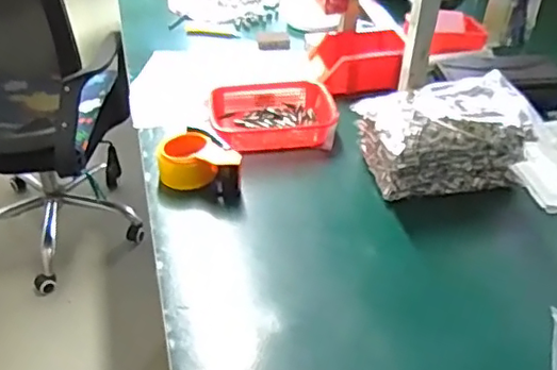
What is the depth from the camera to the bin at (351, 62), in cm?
120.3
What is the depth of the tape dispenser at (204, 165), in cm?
100.2
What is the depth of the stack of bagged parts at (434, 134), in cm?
97.3
